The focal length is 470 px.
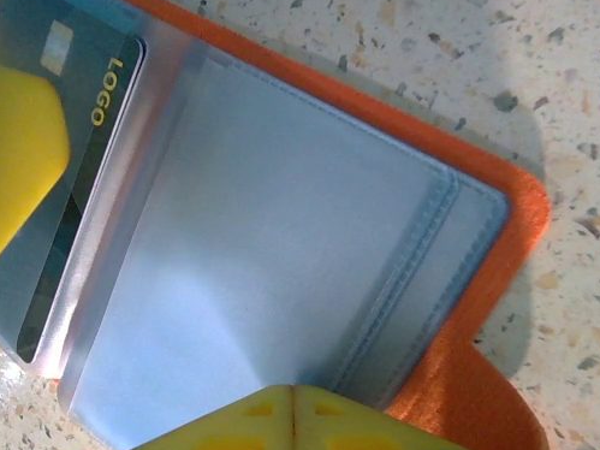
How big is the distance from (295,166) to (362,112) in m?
0.02

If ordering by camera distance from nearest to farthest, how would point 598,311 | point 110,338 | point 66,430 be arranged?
point 598,311, point 110,338, point 66,430

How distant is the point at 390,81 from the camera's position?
89 millimetres

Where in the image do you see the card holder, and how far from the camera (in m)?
(262, 207), 0.093 m

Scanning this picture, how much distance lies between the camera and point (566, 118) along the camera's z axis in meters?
0.08

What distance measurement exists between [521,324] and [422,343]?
1.7 cm

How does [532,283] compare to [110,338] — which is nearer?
[532,283]

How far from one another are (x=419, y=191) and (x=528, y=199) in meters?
0.02

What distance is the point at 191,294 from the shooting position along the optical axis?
0.10 metres

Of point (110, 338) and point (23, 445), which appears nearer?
point (110, 338)

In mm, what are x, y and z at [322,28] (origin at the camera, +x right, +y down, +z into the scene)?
(5, -39, 95)

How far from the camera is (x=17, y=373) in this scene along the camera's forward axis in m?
0.14

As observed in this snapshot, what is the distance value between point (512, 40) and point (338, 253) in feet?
0.15

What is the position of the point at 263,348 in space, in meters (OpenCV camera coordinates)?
(-0.007, 0.025, 0.095)

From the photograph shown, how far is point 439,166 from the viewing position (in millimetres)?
80

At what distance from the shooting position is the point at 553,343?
0.257ft

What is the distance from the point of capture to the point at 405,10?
87 millimetres

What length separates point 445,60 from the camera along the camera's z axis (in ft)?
0.28
